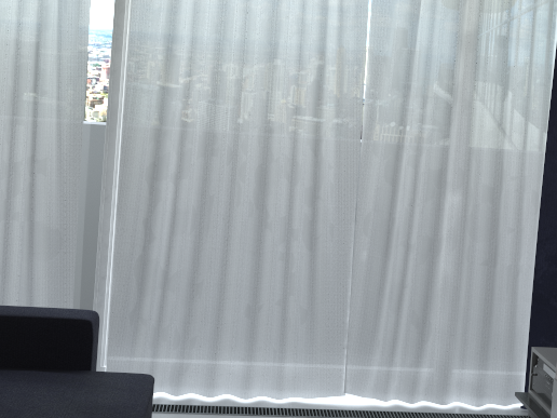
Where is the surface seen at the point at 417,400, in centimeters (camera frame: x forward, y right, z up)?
(468, 67, -92)

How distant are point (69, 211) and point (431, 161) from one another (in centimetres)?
172

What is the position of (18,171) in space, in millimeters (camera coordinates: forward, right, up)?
(4521, -1195, 181)

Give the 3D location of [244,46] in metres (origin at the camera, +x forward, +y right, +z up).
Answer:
(4.42, -0.16, 0.75)

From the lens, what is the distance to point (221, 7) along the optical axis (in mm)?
4359

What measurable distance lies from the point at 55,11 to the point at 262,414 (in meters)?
2.08

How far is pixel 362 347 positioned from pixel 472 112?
124cm

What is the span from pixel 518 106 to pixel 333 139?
925 millimetres

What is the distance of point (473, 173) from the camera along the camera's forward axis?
15.0 ft

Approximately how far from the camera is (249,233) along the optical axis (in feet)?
15.0

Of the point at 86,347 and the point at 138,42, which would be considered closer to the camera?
the point at 86,347

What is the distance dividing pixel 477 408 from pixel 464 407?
63 mm

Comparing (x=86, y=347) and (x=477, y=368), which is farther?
(x=477, y=368)

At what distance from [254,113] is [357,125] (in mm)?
494

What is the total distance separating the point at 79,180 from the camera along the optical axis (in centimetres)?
452

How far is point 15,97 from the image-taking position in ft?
14.6

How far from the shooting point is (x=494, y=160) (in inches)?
178

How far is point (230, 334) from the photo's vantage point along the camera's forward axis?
4626 mm

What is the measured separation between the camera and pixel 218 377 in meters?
4.61

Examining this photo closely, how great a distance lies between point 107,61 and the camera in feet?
15.0
